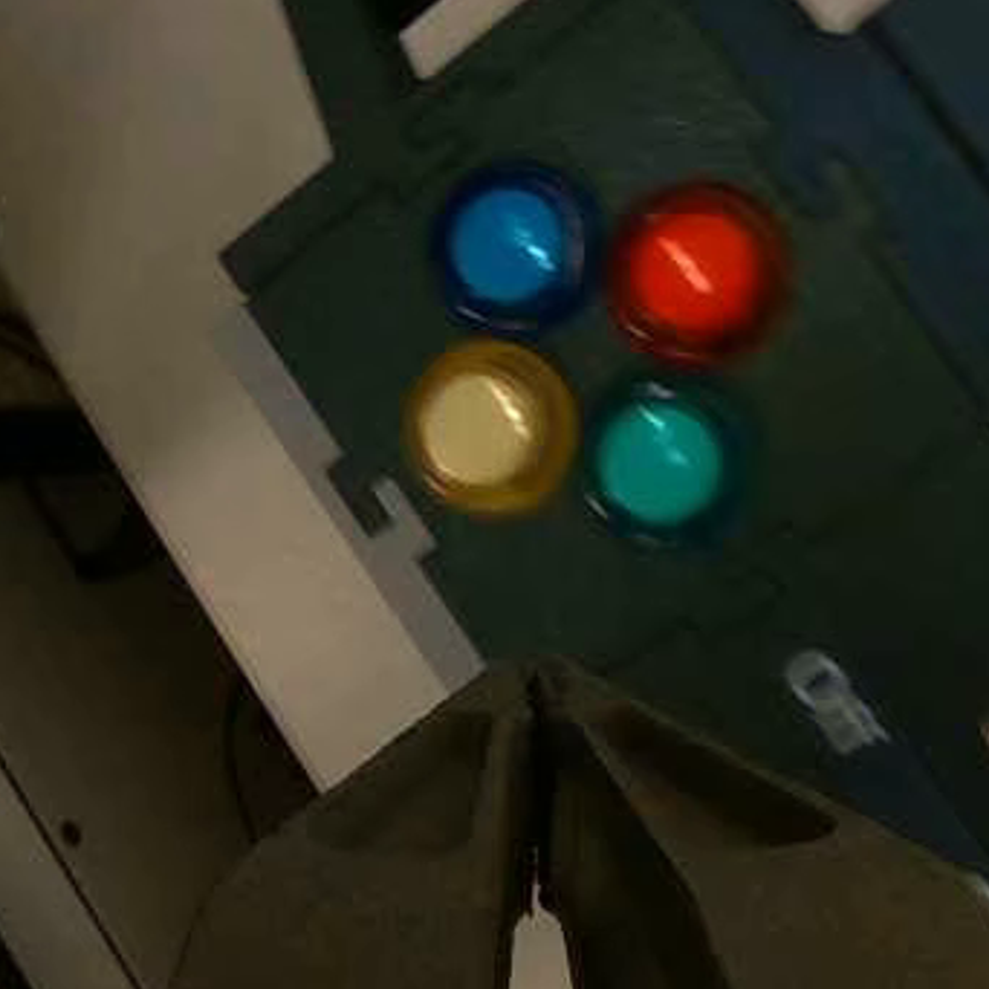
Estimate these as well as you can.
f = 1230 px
Treated as a south-up map, would the yellow button near (490, 403) lie to the south of the red button near (701, 238)?
A) no
B) yes
A
The yellow button near (490, 403) is not as close as the red button near (701, 238) to which side edge of the photo, right or left?
A) right
B) left
A
On a mirror-reversed display of this view, which side of the yellow button near (490, 403) would the red button near (701, 238) show up on, right or left?
A) left
B) right
A
Which of the red button near (701, 238) or the yellow button near (490, 403) survives longer if the picture is cropped downward from its top?
A) the red button
B) the yellow button
B
Printing this photo line by line beginning at the top, would the teal button near (660, 446) start printing earlier than the blue button near (516, 232)?
A) yes
B) no
B
After a horizontal flip (left swapped with right), which half of the image would the teal button near (660, 446) be in, left or right?
A) left
B) right
A
